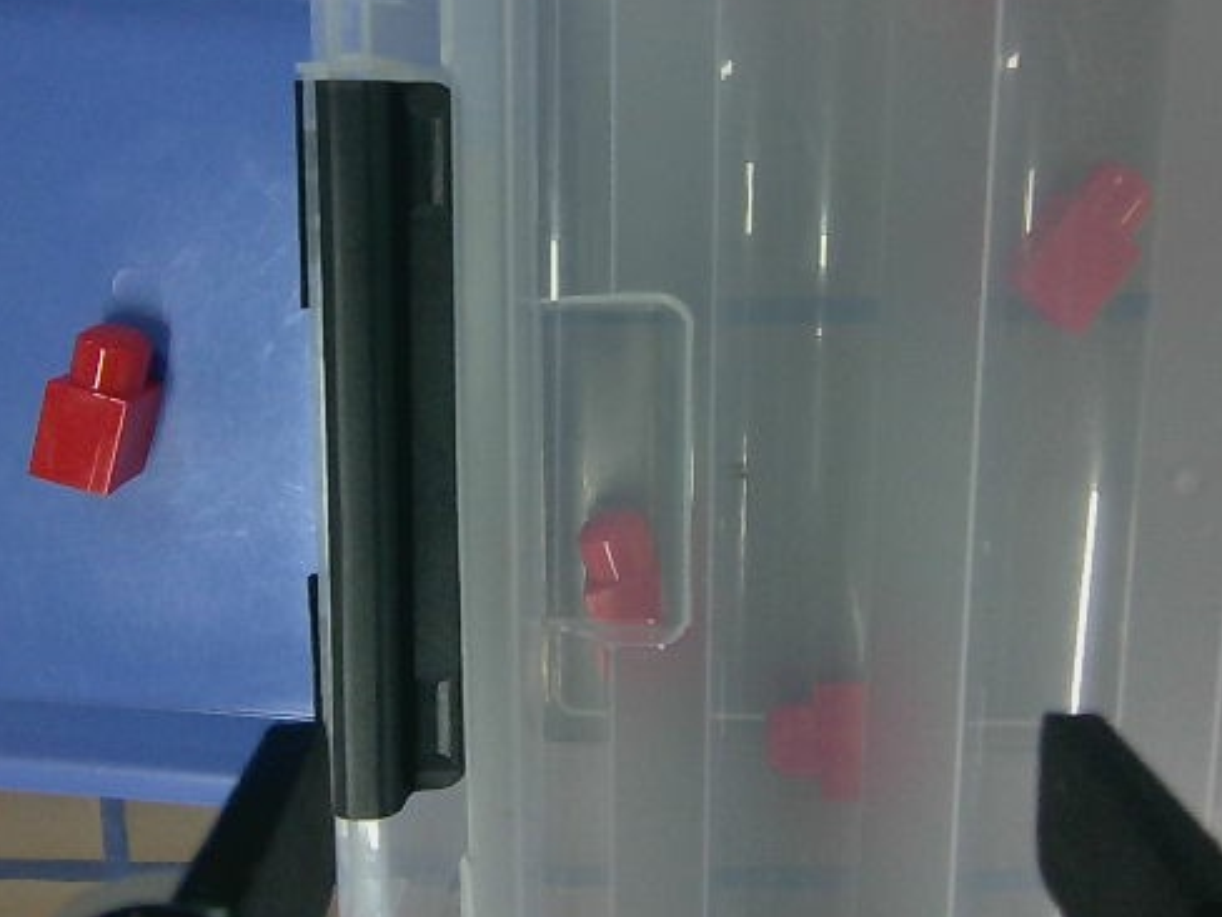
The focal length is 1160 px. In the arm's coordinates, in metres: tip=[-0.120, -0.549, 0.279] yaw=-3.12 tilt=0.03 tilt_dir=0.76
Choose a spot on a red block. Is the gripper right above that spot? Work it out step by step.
Red block: pixel (98, 409)
Where the gripper would land: (641, 381)
Error right in the image ≈ -0.195 m
Error up in the image ≈ -0.003 m
Image right, in the arm's axes = (cos(yaw), sin(yaw)) = (cos(-3.12), sin(-3.12)) = (-1.000, -0.022)
Image up, in the arm's axes = (-sin(yaw), cos(yaw)) = (0.022, -1.000)
Move = error right × image right + error up × image up = -0.195 × (-1.000, -0.022) + (-0.003) × (0.022, -1.000) = (0.195, 0.007) m
Target = tip + move = (-0.120, -0.549) + (0.195, 0.007) = (0.075, -0.542) m
Length of the move = √(0.195² + 0.007²) = 0.195 m
Lined up (within 0.02 m)? 0.195 ≥ 0.02, so no
